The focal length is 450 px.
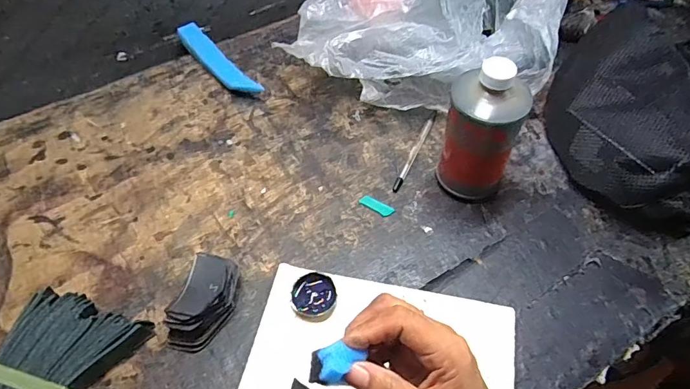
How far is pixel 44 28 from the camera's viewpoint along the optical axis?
1.956 ft

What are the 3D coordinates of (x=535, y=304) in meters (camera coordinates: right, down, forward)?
(0.185, 0.107, 0.415)

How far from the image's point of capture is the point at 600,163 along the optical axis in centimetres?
46.8

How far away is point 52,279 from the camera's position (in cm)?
45.7

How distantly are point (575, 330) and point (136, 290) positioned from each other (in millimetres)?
422

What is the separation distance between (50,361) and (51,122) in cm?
33.2

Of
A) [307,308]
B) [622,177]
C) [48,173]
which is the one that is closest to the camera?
[307,308]

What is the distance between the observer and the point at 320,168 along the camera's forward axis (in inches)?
20.81

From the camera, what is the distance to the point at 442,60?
19.61 inches

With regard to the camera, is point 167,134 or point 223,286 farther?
point 167,134

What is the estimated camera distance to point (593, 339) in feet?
1.30

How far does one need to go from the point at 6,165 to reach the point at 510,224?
0.58 metres

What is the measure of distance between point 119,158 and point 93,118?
8.5cm

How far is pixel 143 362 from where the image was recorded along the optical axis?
1.328 feet

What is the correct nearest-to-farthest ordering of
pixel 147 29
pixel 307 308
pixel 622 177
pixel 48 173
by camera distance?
pixel 307 308 < pixel 622 177 < pixel 48 173 < pixel 147 29

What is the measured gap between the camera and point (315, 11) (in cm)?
49.2

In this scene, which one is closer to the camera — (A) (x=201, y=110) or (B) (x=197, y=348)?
(B) (x=197, y=348)

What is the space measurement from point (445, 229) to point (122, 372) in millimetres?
330

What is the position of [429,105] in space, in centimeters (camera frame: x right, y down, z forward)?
(10.8, -11.1, 55.6)

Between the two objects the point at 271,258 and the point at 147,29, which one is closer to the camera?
the point at 271,258

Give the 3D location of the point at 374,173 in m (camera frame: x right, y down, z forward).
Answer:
(0.036, -0.024, 0.518)

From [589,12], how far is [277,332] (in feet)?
2.02

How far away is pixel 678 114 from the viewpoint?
1.393ft
